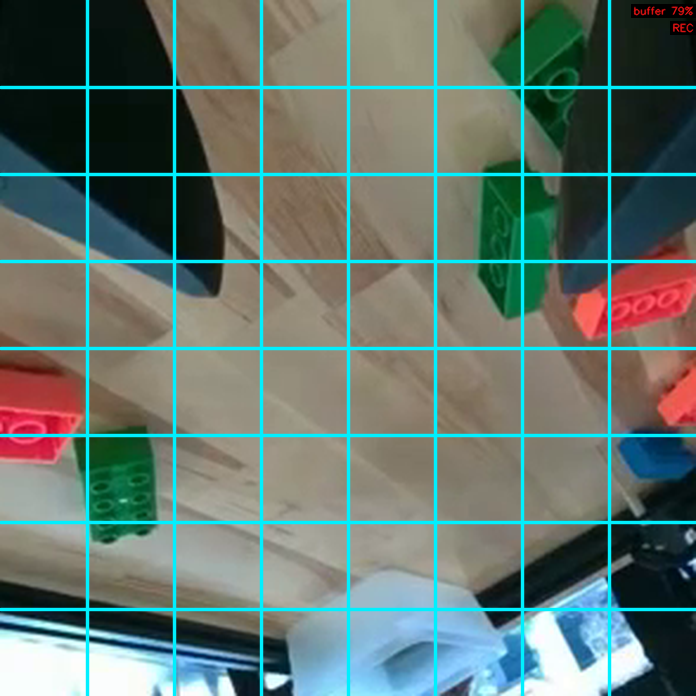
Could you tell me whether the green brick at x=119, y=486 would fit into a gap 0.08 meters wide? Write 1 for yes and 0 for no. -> 1
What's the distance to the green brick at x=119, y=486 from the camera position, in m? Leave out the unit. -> 0.357
